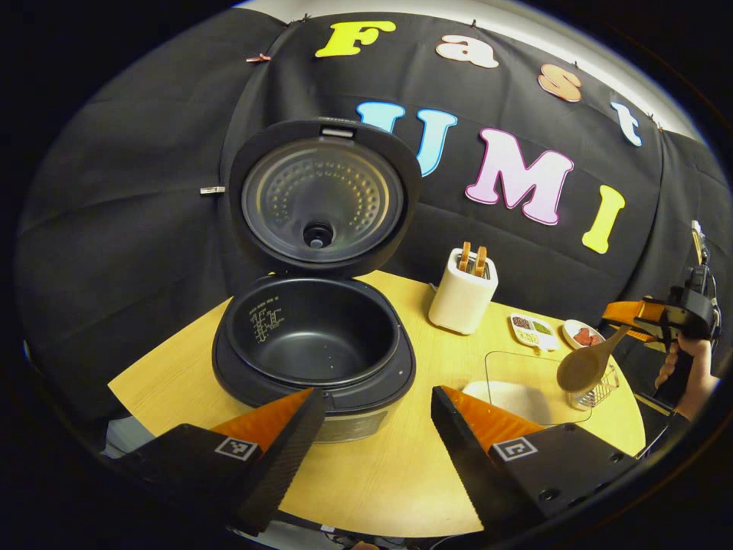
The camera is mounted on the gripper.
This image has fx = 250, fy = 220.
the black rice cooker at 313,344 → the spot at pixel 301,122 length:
35.5 cm
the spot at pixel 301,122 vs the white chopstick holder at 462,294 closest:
The spot at pixel 301,122
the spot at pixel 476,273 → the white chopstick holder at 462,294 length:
6.9 cm
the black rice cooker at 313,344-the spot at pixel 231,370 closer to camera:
The spot at pixel 231,370
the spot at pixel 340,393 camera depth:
20.2 cm
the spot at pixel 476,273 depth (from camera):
52.2 cm
